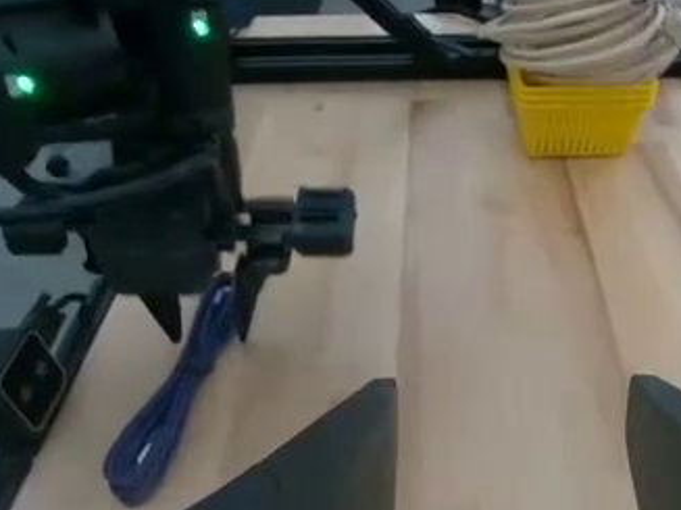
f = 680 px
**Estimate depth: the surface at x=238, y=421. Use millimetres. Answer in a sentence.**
Relative to the camera, the surface at x=238, y=421 sits at a depth of 400 millimetres.

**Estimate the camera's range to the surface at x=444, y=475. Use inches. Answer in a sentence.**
Measured from the camera, the surface at x=444, y=475 is 13.9 inches away.

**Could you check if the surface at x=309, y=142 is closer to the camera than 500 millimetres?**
Nope.

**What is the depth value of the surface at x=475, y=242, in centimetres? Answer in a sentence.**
In this image, the depth of the surface at x=475, y=242 is roughly 50.1 centimetres.

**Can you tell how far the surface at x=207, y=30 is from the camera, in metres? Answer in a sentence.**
Relative to the camera, the surface at x=207, y=30 sits at a depth of 0.320 metres.

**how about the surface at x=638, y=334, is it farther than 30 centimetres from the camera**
Yep.

